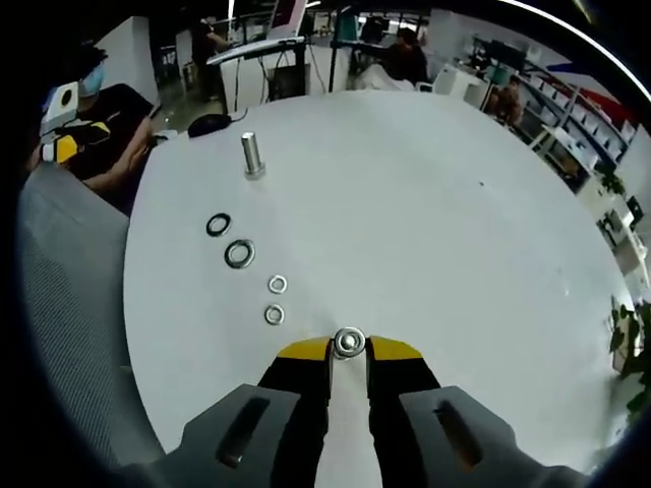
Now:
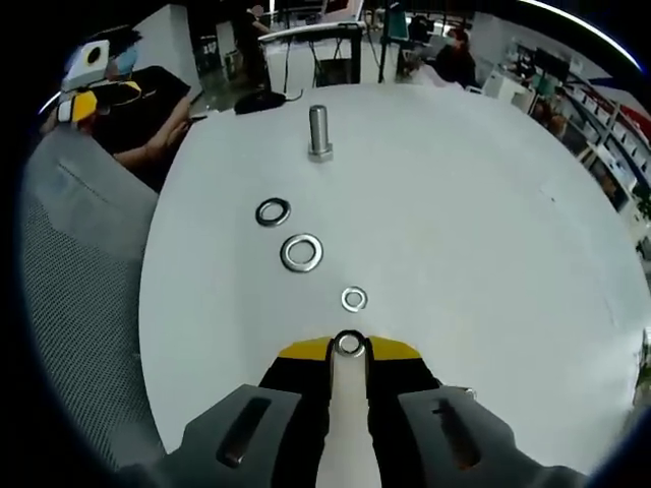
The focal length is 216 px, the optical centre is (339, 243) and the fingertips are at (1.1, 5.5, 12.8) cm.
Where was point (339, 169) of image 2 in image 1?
[275, 183]
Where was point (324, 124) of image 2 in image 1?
[255, 148]
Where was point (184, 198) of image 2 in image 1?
[151, 220]
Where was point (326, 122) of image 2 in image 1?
[256, 146]
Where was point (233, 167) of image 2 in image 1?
[187, 189]
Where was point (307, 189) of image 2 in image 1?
[246, 204]
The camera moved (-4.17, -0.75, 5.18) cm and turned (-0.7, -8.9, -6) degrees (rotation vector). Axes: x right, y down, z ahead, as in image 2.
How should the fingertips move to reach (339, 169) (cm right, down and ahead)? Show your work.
Match in image 1: (275, 183)
Lens distortion: too large to triangulate
Depth ≈ 24.1 cm
Right of the camera ≈ 0.0 cm
Down from the camera ≈ -8.6 cm
Offset = (right, down, depth) - fingertips = (0.0, -8.6, 24.1) - (1.1, 5.5, 12.8) = (-1.1, -14.1, 11.3) cm
Between the fingers? no
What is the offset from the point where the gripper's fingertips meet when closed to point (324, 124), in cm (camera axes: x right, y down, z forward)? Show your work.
Match in image 1: (255, 148)
Lens distortion: too large to triangulate
Depth ≈ 21.3 cm
Right of the camera ≈ -1.6 cm
Down from the camera ≈ -13.2 cm
Offset = (right, down, depth) - fingertips = (-1.6, -13.2, 21.3) - (1.1, 5.5, 12.8) = (-2.7, -18.7, 8.5) cm
Between the fingers? no
